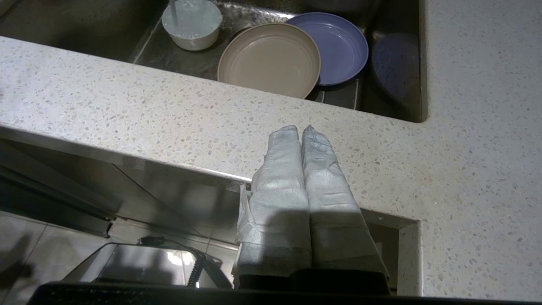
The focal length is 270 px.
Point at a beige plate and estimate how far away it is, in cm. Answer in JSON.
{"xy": [269, 59], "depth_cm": 51.5}
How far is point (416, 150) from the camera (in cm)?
25.2
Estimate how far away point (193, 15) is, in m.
0.55
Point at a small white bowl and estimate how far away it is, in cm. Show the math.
Position in the image: (192, 23)
Edges: (162, 25), (219, 25)
Span in pixels = 219 − 162 = 57 px
Actual span ≈ 11.2 cm
Distance from the camera = focal length × actual span ÷ span in pixels = 270 × 11.2 ÷ 57 = 53.1 cm
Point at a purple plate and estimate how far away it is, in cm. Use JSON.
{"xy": [338, 47], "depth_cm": 55.6}
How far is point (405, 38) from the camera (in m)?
0.35
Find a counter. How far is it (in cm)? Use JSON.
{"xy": [127, 109], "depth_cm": 25.7}
